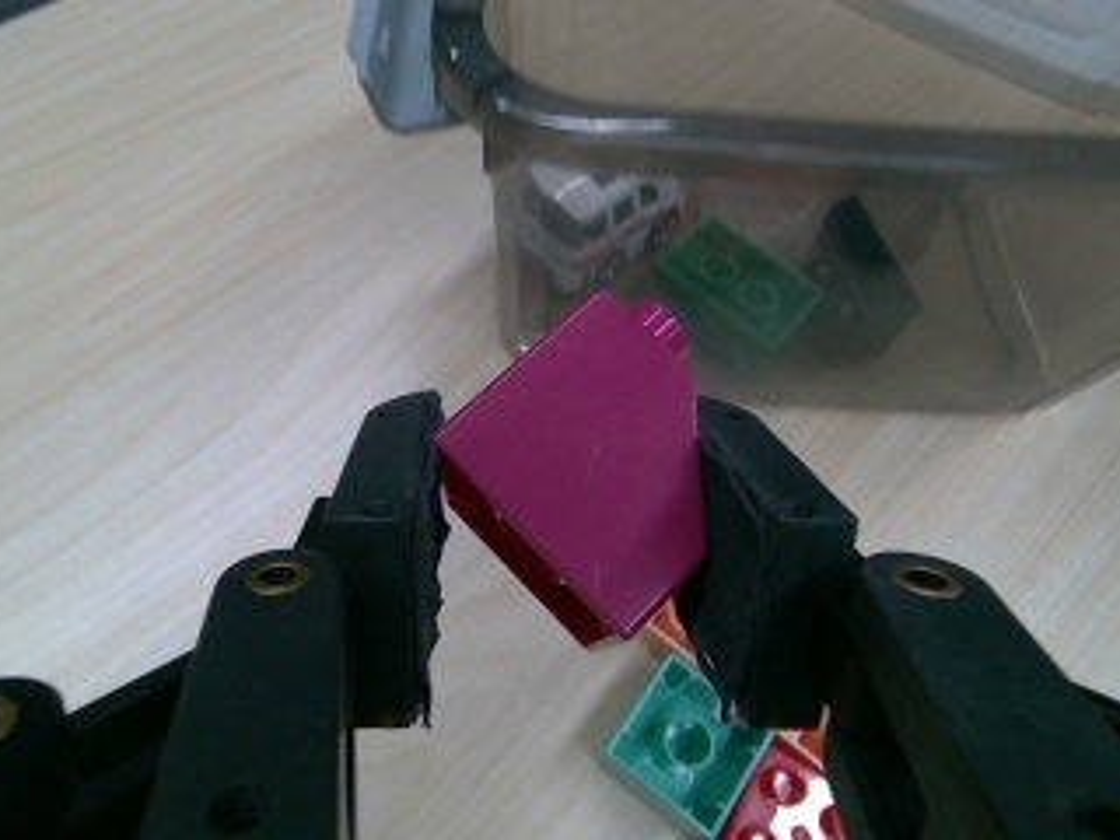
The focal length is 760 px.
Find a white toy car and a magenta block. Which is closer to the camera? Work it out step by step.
White toy car: at (600, 218), depth ≈ 18.0 cm
Magenta block: at (572, 481), depth ≈ 9.1 cm
Comparison: 9.1 < 18.0
Closer: magenta block
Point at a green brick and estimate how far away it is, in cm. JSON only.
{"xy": [687, 743], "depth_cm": 19.6}
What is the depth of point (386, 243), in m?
0.291
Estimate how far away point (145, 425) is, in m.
0.253
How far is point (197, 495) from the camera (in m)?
0.241
